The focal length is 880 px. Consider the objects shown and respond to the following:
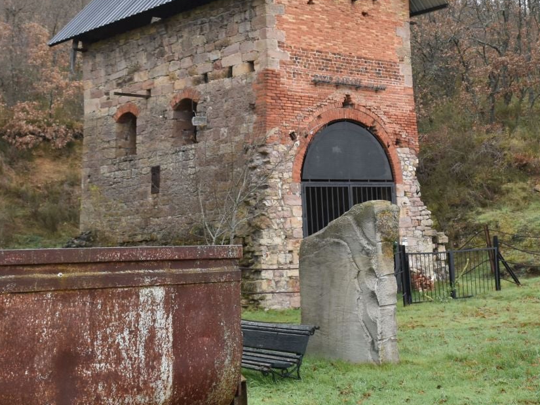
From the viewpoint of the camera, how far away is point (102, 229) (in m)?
22.3

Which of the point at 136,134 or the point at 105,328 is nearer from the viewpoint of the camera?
the point at 105,328

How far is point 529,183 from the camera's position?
25837 millimetres

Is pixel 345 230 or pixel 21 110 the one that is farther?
pixel 21 110

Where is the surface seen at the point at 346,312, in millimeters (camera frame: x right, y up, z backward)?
(950, -1365, -10901)

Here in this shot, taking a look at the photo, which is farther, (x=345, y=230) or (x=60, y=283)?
(x=345, y=230)

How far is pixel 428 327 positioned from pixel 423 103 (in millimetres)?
18806

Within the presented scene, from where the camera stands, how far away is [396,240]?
35.7 ft

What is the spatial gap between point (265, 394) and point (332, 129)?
32.6ft

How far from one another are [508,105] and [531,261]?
10425mm

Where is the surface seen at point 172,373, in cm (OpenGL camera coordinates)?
(-51, -91, -484)

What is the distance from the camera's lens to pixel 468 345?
452 inches

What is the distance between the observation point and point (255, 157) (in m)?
17.6

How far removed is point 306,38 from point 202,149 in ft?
10.7

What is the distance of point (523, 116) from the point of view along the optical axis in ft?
96.6

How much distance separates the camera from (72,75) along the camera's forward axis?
3683cm

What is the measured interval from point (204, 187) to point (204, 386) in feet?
46.4

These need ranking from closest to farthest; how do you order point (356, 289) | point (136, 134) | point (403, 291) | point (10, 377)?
point (10, 377) < point (356, 289) < point (403, 291) < point (136, 134)

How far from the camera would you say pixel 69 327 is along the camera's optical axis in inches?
177

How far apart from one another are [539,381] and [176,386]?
5261 mm

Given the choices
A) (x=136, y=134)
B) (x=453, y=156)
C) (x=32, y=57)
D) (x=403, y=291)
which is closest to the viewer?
(x=403, y=291)

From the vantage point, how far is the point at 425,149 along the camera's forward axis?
90.8 feet

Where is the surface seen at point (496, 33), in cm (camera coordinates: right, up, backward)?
(847, 637, -3224)
